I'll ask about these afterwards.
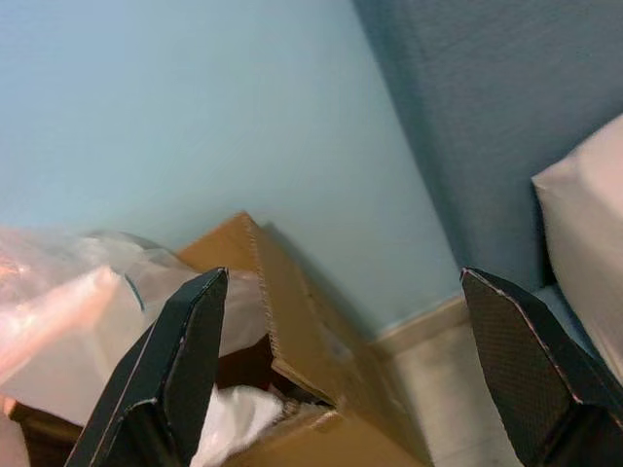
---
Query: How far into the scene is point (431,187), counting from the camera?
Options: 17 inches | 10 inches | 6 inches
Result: 17 inches
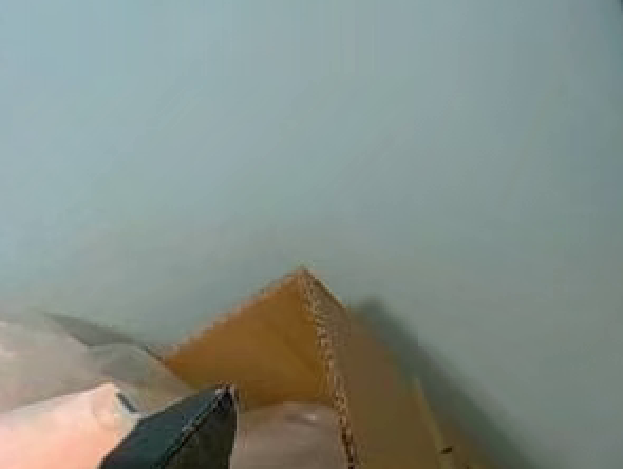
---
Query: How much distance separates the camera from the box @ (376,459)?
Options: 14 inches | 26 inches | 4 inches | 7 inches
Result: 14 inches
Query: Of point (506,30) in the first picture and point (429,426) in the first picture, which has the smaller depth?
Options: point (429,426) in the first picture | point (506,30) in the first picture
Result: point (506,30) in the first picture
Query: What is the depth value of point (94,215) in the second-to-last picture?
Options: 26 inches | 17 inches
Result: 17 inches
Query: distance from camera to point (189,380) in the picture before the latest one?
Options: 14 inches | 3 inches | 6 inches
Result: 3 inches
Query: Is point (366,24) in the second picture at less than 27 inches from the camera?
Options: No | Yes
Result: Yes
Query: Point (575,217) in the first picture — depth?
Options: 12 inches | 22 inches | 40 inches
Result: 12 inches
